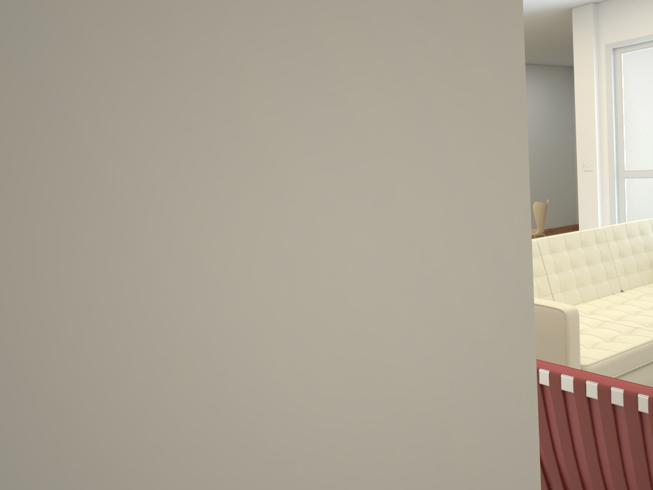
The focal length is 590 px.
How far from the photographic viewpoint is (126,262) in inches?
13.8

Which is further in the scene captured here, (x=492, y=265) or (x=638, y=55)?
(x=638, y=55)

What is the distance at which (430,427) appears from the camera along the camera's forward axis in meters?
0.50

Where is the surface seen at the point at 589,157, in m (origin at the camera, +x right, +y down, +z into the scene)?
(3.06, -1.02, 6.80)

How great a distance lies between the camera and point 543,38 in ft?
27.6

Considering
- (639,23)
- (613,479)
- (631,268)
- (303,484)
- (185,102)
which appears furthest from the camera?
(639,23)

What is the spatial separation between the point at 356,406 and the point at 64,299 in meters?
0.23

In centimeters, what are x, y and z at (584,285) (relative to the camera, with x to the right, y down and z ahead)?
(183, 29, 422)

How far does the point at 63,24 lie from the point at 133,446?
9.7 inches

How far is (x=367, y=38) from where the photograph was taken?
1.42 ft

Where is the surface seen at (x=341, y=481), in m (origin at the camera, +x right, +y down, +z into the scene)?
(0.01, 0.17, 0.45)

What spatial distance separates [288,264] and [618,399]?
1.66 m

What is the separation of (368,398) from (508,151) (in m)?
0.25

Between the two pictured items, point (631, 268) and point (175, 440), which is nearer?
point (175, 440)

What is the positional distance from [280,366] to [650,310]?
4124mm

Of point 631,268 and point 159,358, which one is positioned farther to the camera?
point 631,268

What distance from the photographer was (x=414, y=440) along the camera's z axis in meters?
0.49

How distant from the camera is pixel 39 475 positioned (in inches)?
13.2

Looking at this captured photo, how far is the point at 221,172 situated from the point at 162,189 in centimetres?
4

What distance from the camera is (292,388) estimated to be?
0.42 meters

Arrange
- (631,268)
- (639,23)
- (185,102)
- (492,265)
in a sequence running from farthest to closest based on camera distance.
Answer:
(639,23), (631,268), (492,265), (185,102)

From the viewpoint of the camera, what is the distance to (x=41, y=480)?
34 cm

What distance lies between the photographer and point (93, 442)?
0.35 m
